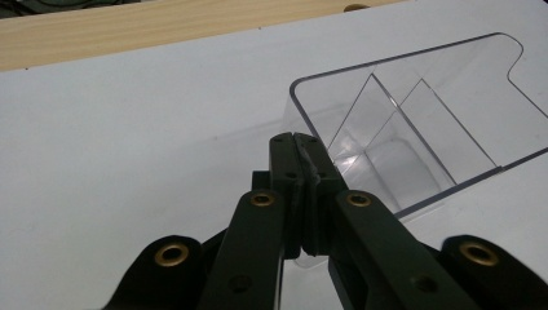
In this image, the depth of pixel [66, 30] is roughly 0.26 m.
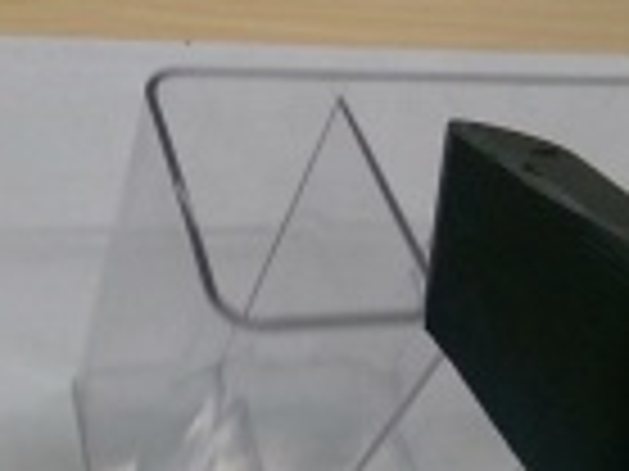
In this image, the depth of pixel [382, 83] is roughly 0.21 m.
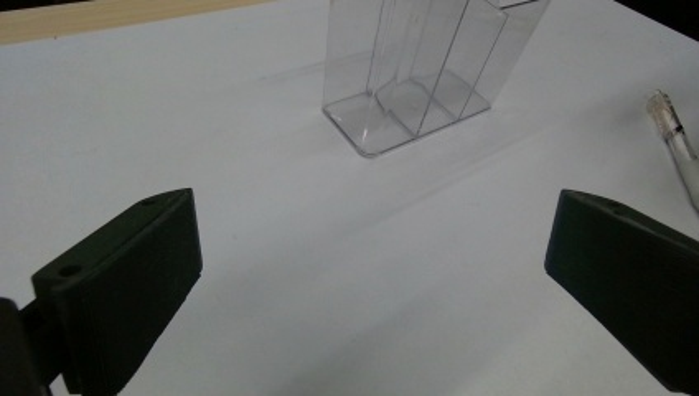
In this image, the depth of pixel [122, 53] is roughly 0.27 m.
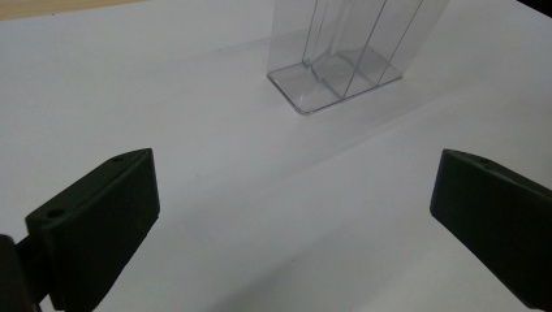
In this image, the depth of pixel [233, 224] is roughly 0.17 m.
